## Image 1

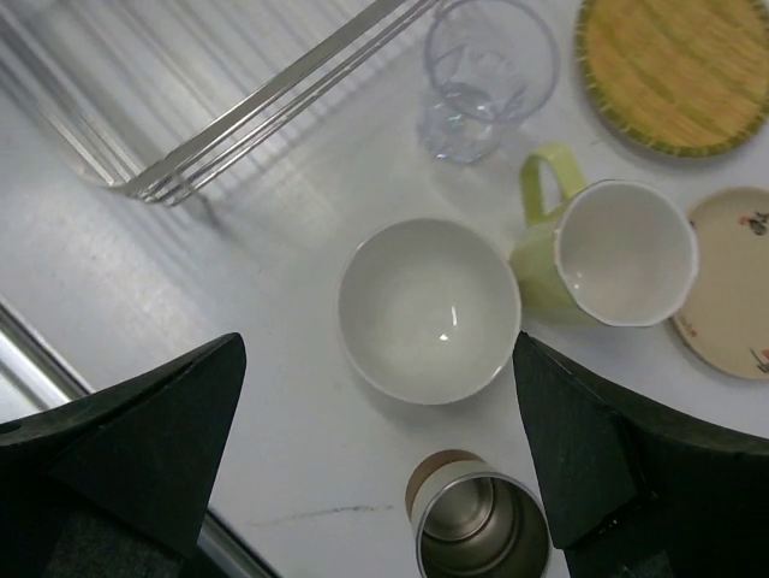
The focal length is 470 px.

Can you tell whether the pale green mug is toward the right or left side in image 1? right
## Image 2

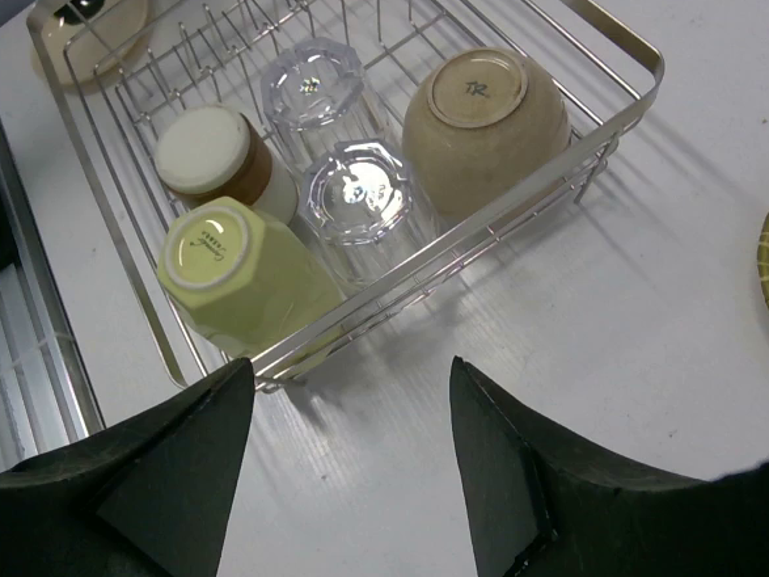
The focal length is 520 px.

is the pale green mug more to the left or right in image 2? left
